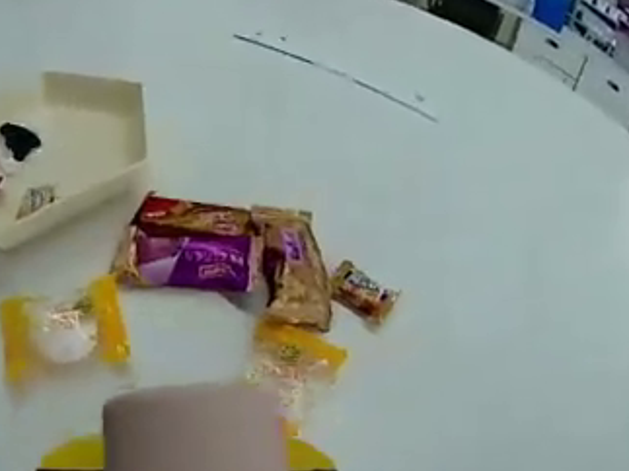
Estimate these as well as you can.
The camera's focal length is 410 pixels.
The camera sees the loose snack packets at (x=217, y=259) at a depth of 0.226 m.
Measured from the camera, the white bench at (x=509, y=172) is 0.420 m away.
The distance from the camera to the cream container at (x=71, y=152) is 0.279 m.
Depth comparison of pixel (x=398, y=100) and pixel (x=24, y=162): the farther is pixel (x=398, y=100).
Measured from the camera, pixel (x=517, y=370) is 0.247 m away.
